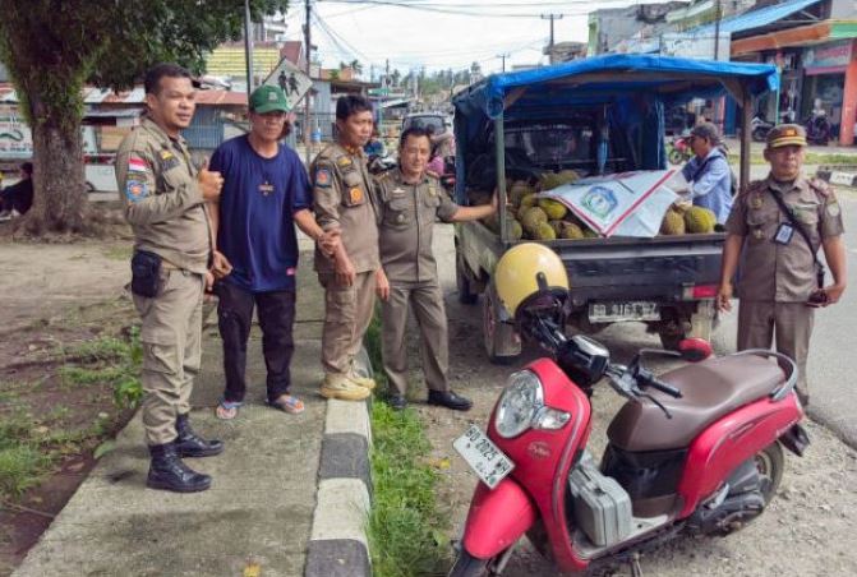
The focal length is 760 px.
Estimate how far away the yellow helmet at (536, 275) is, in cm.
264.5
